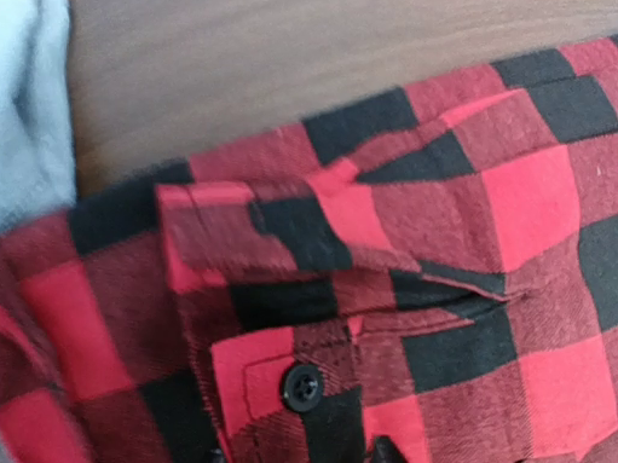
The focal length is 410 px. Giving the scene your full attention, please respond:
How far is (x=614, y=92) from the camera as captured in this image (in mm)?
133

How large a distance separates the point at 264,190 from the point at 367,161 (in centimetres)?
3.9

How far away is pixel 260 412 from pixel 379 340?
4.2 cm

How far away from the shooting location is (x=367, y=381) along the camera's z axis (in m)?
0.107

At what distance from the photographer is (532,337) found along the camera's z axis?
0.114m

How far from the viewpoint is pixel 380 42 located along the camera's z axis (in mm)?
144

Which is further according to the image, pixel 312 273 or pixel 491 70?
pixel 491 70

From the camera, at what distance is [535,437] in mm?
106

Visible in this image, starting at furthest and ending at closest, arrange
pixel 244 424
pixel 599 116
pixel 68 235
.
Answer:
pixel 599 116 → pixel 68 235 → pixel 244 424

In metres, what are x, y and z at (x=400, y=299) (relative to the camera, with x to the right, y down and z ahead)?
(0.026, 0.019, 0.112)

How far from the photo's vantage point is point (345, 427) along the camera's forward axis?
0.293 ft

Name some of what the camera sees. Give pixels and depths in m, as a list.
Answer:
- flannel shirt (483, 244): 0.119 m
- buttoned cuff (301, 387): 0.087 m

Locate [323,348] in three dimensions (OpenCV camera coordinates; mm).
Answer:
(3, 28, 93)

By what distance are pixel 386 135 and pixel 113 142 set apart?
97 mm

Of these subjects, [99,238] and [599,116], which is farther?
[599,116]

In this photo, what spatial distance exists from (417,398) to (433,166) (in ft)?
0.237

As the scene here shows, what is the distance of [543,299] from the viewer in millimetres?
117

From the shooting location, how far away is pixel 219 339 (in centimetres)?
9.8
